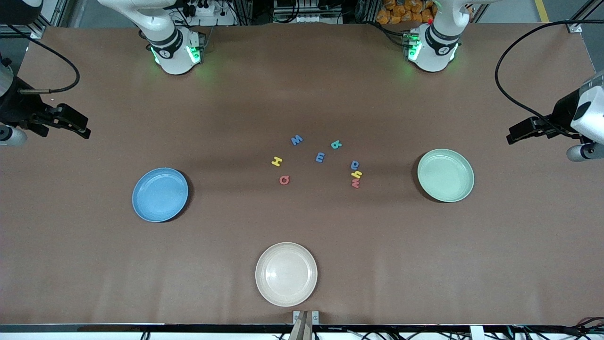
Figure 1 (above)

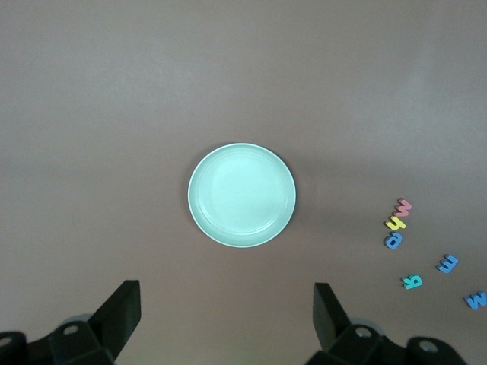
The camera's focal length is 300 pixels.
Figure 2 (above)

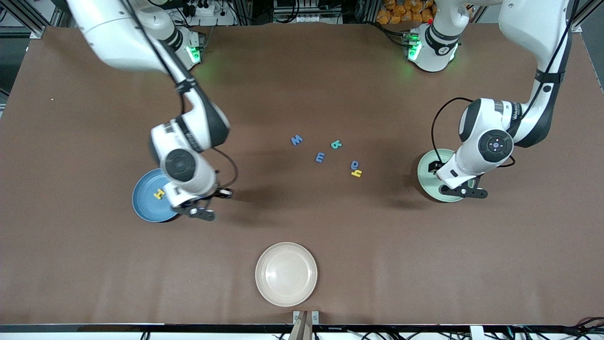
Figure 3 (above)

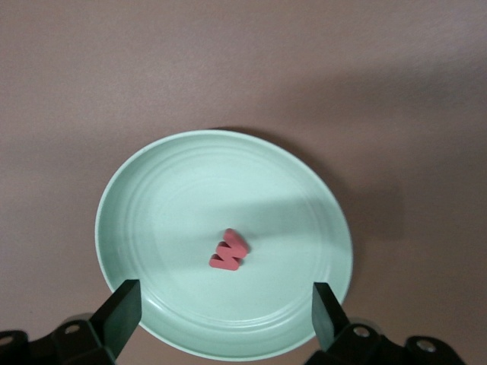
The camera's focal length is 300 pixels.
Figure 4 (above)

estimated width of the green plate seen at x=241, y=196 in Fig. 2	201 mm.
